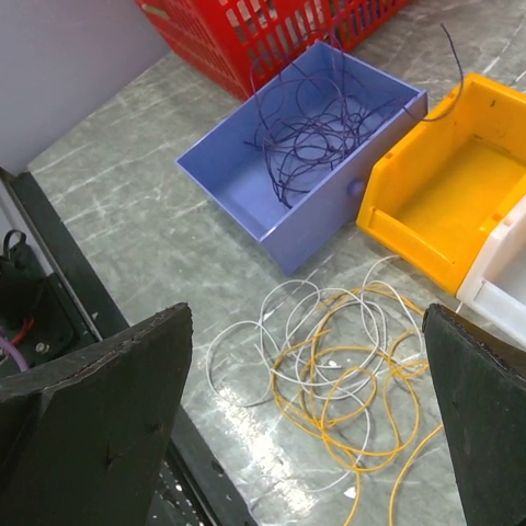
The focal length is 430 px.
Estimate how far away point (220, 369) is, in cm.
42.5
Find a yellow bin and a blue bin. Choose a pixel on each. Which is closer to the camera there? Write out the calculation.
Yellow bin: at (449, 181), depth ≈ 45.5 cm
Blue bin: at (225, 163), depth ≈ 52.0 cm
Comparison: 45.5 < 52.0
Answer: yellow bin
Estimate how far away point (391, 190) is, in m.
0.42
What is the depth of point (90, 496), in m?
0.08
